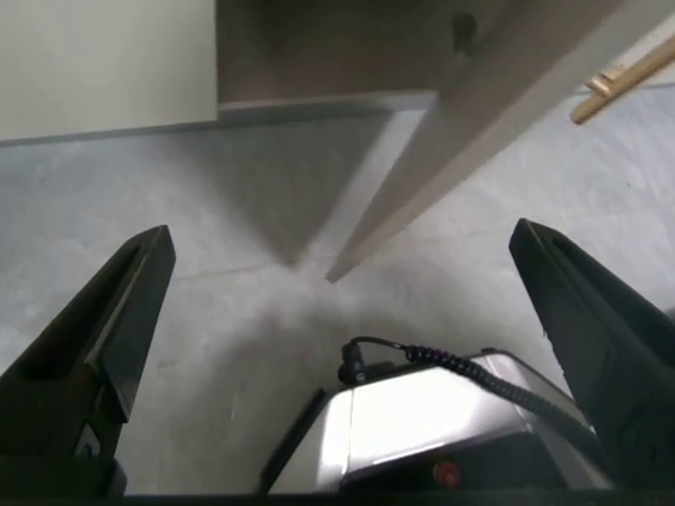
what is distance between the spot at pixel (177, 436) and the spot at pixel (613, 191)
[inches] 37.3
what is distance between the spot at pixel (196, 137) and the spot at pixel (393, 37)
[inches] 14.6
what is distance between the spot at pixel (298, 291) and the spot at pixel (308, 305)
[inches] 1.1
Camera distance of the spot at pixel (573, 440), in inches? 21.6
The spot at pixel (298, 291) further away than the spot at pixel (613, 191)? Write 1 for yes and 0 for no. 0
